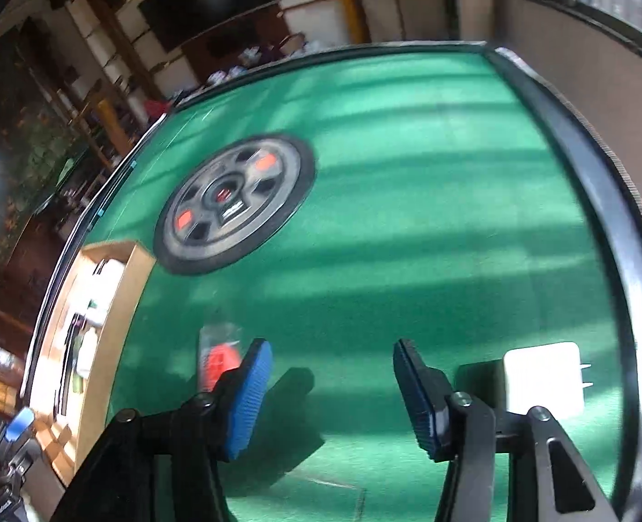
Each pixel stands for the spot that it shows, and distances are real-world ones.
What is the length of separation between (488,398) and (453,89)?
0.402 m

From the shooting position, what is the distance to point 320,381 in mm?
177

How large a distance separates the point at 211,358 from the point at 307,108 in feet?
1.215

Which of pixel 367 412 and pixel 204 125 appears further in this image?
pixel 204 125

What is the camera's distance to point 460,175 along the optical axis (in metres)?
0.235

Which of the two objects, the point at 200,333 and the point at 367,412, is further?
the point at 200,333

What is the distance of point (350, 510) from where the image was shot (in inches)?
4.83

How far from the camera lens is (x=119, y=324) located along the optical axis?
0.239 metres

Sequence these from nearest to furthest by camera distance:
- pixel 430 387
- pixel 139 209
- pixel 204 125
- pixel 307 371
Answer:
pixel 430 387, pixel 307 371, pixel 139 209, pixel 204 125

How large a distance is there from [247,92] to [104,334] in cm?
55.3

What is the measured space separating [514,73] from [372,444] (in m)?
0.548

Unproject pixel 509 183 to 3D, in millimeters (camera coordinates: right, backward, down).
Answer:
(175, -214, -74)

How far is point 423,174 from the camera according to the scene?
0.249 m

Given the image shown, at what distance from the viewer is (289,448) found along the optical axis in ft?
0.514

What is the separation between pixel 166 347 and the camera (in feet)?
0.755

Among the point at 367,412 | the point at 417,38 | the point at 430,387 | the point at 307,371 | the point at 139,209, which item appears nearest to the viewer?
the point at 430,387

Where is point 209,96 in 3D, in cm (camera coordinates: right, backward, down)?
(-29.9, -61.4, -43.8)

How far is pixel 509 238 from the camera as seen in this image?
18.7 cm

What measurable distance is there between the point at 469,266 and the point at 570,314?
90 mm

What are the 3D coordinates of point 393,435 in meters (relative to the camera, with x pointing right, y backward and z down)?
(0.044, -0.144, 0.107)

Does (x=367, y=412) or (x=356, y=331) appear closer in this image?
(x=367, y=412)

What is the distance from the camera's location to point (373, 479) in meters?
0.132

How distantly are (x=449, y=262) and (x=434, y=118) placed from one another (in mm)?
211
